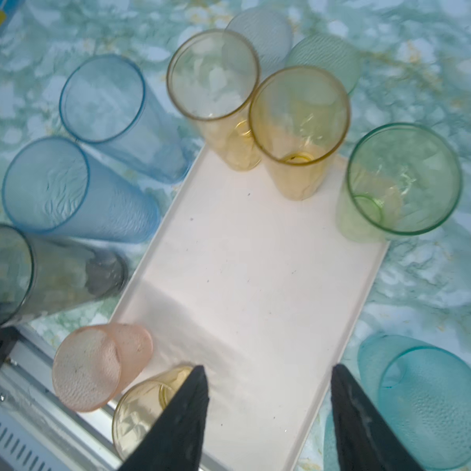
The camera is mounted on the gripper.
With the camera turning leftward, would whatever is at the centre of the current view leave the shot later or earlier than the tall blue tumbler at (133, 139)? Earlier.
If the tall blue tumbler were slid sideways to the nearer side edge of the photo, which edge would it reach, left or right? Left.
